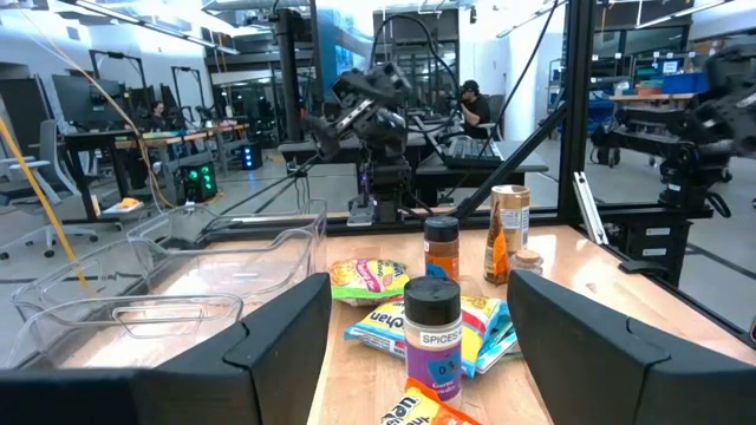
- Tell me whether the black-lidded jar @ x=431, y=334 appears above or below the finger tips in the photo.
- Below
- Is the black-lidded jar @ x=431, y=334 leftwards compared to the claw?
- Nope
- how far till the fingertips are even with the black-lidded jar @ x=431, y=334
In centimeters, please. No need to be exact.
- 15 centimeters
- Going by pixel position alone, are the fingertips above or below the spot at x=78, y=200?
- Below
